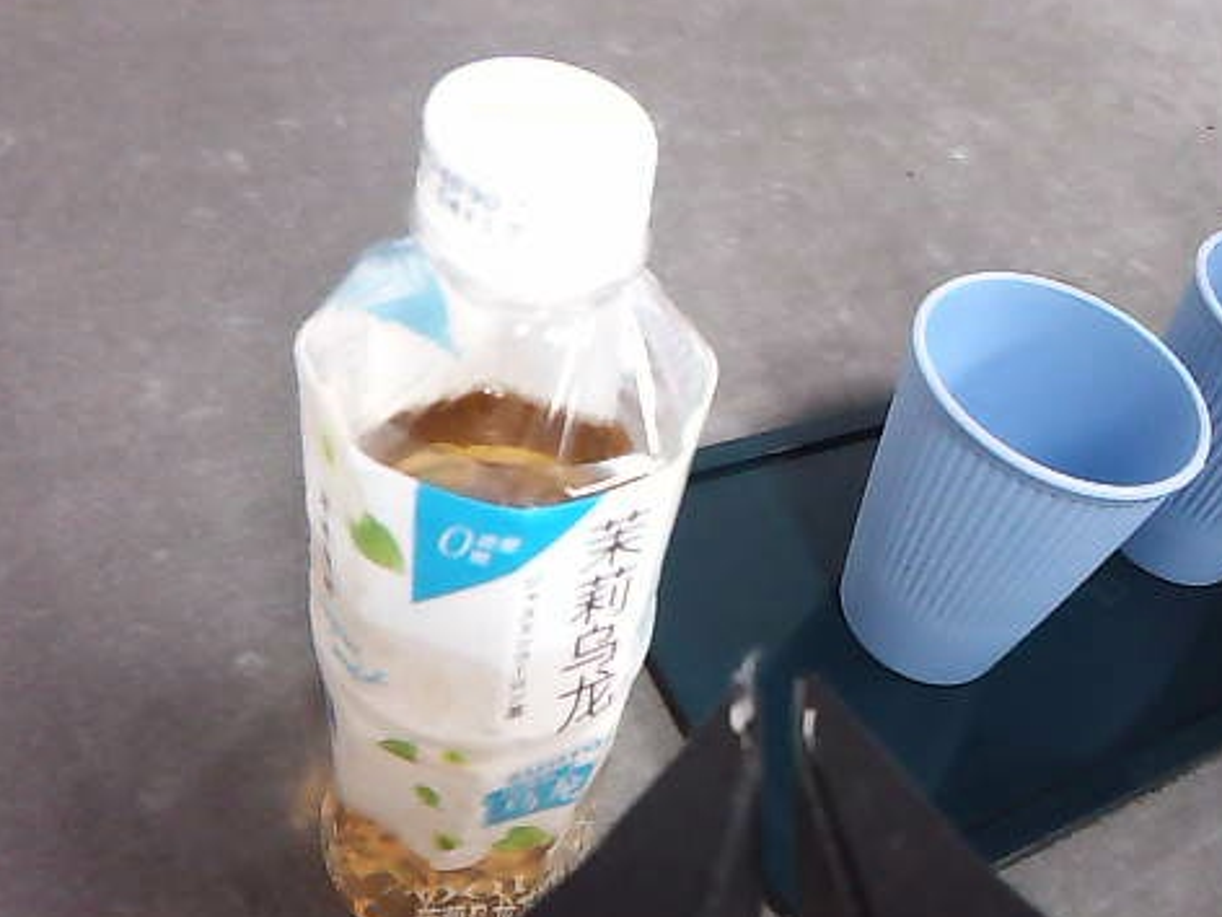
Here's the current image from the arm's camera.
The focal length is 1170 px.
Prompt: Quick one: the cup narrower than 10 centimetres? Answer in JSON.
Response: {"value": true}

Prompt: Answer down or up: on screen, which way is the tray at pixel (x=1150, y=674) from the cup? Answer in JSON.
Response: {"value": "down"}

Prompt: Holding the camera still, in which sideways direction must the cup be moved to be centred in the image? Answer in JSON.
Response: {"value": "left"}

